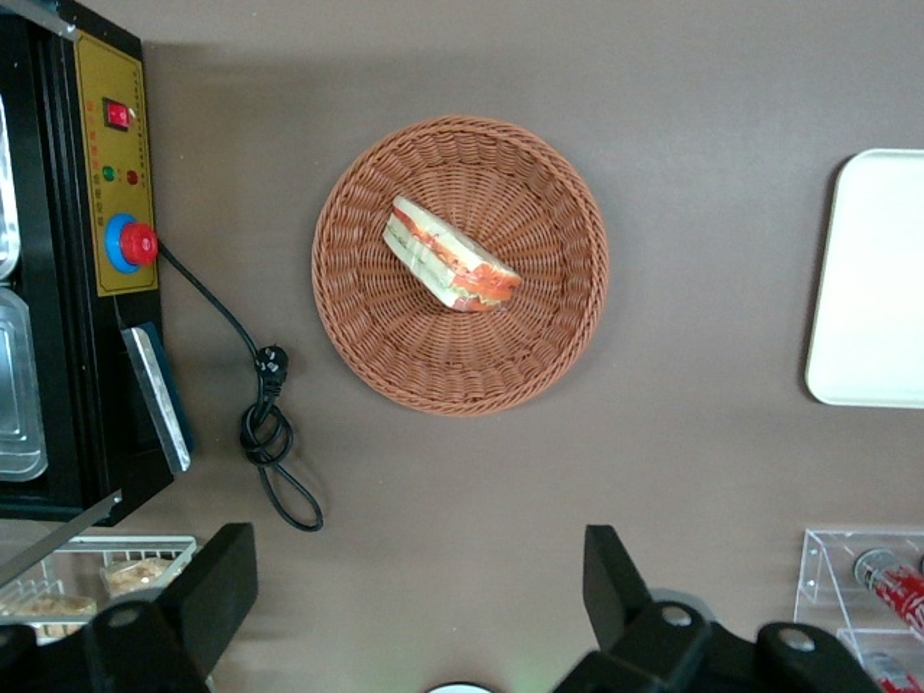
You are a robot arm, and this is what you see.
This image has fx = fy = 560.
- The sandwich within 0.2 metres of the fingers' ends? Answer yes or no.
- no
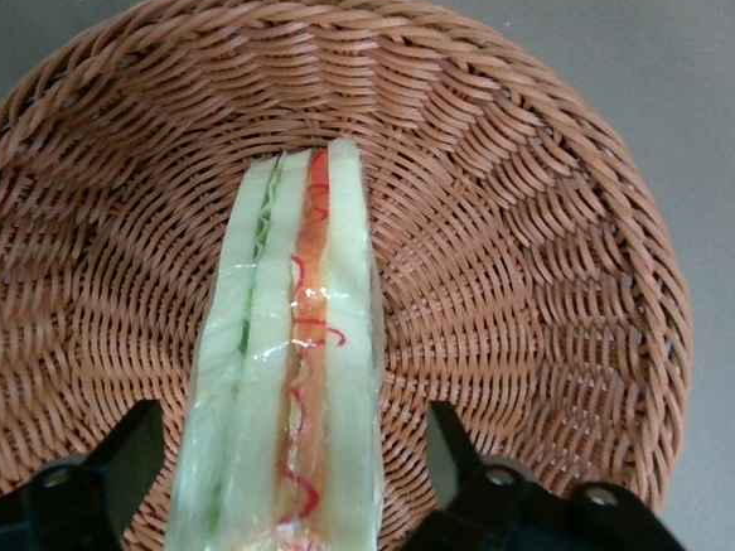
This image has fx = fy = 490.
- The sandwich at <288, 362> within 0.02 metres of the fingers' ends? Answer yes or no.
- no
